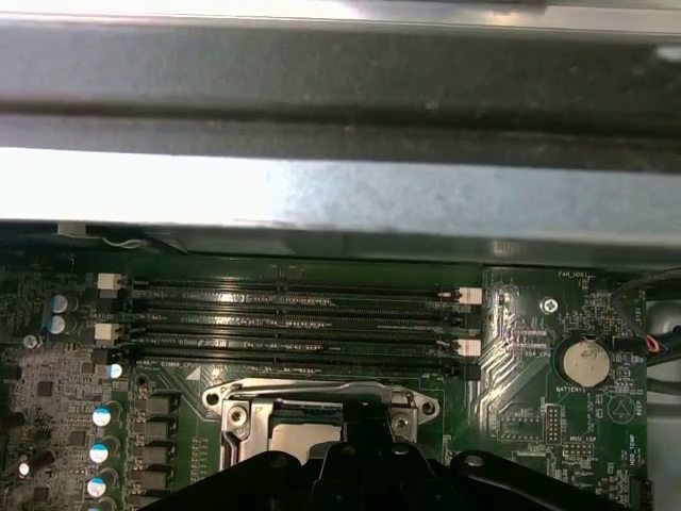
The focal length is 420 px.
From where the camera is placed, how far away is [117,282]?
17.1 cm

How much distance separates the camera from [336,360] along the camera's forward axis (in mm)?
183

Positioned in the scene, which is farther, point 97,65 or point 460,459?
point 460,459

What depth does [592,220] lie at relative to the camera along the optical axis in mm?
39

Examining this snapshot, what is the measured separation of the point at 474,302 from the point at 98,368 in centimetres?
16.2

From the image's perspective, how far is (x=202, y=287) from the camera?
18.6 cm

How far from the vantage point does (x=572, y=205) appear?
0.04m

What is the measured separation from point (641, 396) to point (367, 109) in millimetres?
208

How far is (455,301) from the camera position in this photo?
0.18 m

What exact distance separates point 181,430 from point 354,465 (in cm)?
10.6

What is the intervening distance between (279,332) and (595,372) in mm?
136

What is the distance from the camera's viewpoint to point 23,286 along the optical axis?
0.615 feet

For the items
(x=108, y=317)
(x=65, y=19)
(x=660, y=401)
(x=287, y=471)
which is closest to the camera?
(x=65, y=19)

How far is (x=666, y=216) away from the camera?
1.53 inches

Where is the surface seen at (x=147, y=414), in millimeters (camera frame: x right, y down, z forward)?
(-83, 67, 182)

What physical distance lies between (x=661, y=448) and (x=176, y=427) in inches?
8.73

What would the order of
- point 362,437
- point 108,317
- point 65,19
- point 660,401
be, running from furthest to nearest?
point 660,401 > point 108,317 > point 362,437 > point 65,19

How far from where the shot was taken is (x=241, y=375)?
18.3 cm

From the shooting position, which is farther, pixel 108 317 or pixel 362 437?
pixel 108 317

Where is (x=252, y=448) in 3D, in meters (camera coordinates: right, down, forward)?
(-0.036, 0.079, 0.176)

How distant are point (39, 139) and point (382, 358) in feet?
0.53

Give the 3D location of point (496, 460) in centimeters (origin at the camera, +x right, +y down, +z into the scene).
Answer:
(4.0, 5.1, 10.6)

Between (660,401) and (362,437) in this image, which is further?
(660,401)
